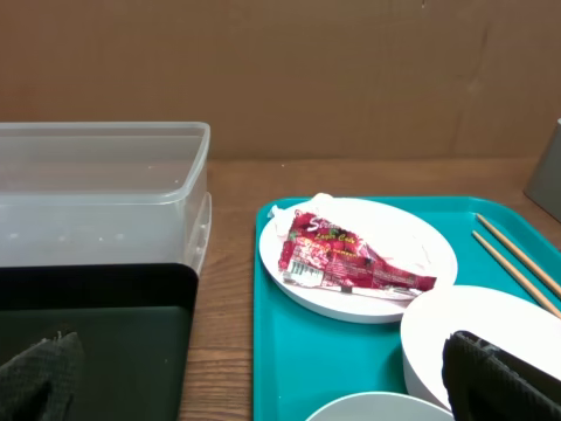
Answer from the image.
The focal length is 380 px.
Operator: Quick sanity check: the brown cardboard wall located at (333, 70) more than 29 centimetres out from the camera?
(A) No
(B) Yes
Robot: (B)
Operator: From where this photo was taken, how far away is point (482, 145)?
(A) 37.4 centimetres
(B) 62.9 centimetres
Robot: (B)
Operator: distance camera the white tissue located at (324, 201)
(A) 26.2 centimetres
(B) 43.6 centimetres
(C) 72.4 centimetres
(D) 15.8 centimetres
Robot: (B)
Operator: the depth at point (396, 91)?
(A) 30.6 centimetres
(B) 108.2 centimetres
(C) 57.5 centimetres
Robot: (C)
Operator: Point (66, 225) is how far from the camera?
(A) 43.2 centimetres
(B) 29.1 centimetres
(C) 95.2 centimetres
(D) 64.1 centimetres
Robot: (B)
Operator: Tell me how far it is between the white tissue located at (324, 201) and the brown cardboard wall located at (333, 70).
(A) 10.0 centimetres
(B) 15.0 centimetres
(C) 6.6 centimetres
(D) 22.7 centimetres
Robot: (D)
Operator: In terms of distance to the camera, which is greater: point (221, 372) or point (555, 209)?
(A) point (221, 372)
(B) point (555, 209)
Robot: (B)
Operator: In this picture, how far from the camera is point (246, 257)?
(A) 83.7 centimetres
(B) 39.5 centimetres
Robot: (B)
